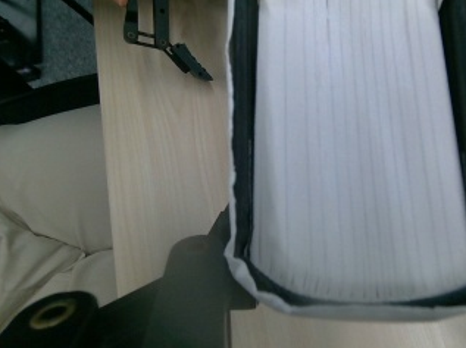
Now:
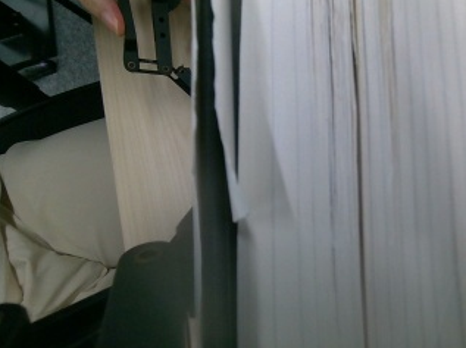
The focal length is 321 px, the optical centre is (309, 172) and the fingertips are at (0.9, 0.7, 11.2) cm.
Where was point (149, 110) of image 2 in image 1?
[142, 85]
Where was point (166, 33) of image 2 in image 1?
[166, 9]
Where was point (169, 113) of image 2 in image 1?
[163, 91]
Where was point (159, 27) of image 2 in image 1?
[159, 3]
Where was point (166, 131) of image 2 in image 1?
[159, 106]
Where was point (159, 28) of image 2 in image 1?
[159, 4]
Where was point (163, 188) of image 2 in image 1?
[153, 161]
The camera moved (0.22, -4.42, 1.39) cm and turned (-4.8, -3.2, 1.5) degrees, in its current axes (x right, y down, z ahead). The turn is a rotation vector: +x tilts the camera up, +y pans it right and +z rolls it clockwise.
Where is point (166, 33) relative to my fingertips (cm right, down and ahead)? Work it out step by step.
Same point in image 1: (166, 9)
Lens distortion: small
Corrected for the turn = (166, 9) rotated by (4.8, 3.2, -1.5) degrees = (176, -18)
Parallax in y = -18 - 33 = -51 px
Pixels from centre = -18 - 172 = -190 px
Depth = (focal length * move down - pixels from centre * move ahead) / parallax = (321 * (-4.42) - (-190) * 1.39) / (-51) = (-1418.82 - (-264.1)) / (-51) = -1154.72 / (-51) = 22.6 cm
Right of the camera ~ -10.2 cm
Down from the camera ~ -10.0 cm
From the fingertips = (right, down, depth) - fingertips = (-10.2, -10.0, 22.6) - (0.9, 0.7, 11.2) = (-11.1, -10.7, 11.4) cm
Would closing now pinch that exact spot? no
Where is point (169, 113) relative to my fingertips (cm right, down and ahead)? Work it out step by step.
Same point in image 1: (163, 91)
Lens distortion: small
Corrected for the turn = (163, 91) rotated by (4.8, 3.2, -1.5) degrees = (178, 68)
Parallax in y = 68 - 113 = -45 px
Pixels from centre = 68 - 172 = -104 px
Depth = (focal length * move down - pixels from centre * move ahead) / parallax = (321 * (-4.42) - (-104) * 1.39) / (-45) = (-1418.82 - (-144.56)) / (-45) = -1274.26 / (-45) = 28.3 cm
Right of the camera = (x - centre x) * depth / focal length = (169 - 309) * 28.3 / 321 = -12.3 cm
Down from the camera = (y - centre y) * depth / focal length = (113 - 172) * 28.3 / 321 = -5.2 cm
From the fingertips = (right, down, depth) - fingertips = (-12.3, -5.2, 28.3) - (0.9, 0.7, 11.2) = (-13.2, -5.9, 17.1) cm
Would closing now pinch that exact spot? no
